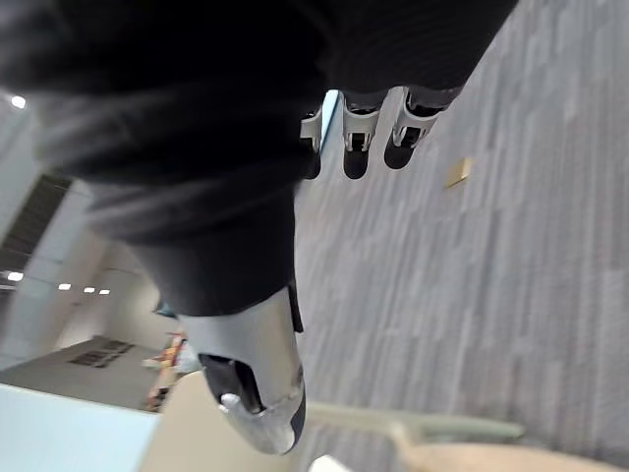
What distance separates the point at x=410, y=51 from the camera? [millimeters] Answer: Around 67 mm
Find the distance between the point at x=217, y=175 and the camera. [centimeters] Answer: Around 4.6 cm
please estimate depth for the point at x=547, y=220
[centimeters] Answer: Around 76.2 cm
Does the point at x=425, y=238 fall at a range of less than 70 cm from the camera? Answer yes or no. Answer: No
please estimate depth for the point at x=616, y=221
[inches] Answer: Around 24.4 in
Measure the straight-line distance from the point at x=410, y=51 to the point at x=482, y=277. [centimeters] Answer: Around 96.9 cm
